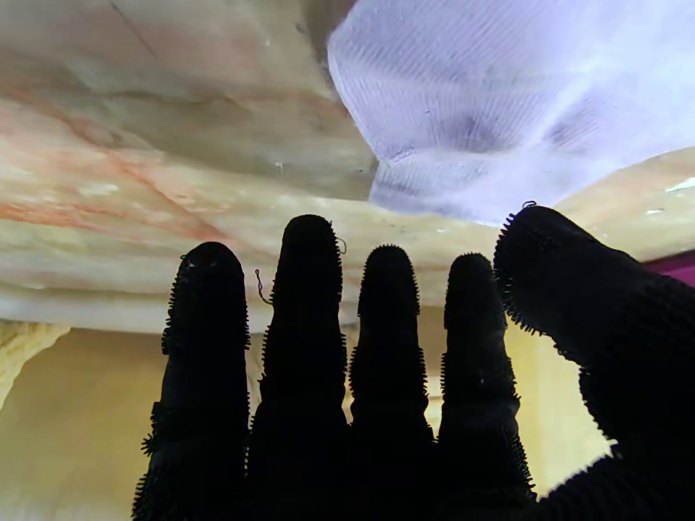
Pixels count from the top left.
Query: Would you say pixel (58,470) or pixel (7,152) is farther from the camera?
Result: pixel (58,470)
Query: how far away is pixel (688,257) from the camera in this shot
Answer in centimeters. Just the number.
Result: 17.2
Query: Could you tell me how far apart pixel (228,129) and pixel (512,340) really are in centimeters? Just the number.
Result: 42.6
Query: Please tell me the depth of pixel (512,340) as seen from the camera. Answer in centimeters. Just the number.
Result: 44.7
